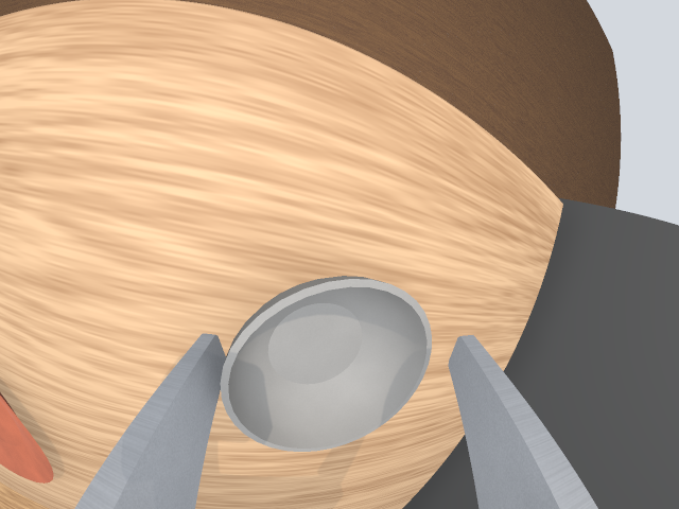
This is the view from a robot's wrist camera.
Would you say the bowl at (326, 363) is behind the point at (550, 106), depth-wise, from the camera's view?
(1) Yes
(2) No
(2) No
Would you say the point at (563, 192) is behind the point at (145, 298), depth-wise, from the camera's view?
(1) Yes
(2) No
(1) Yes
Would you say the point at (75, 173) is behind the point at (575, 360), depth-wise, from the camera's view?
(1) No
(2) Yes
(1) No
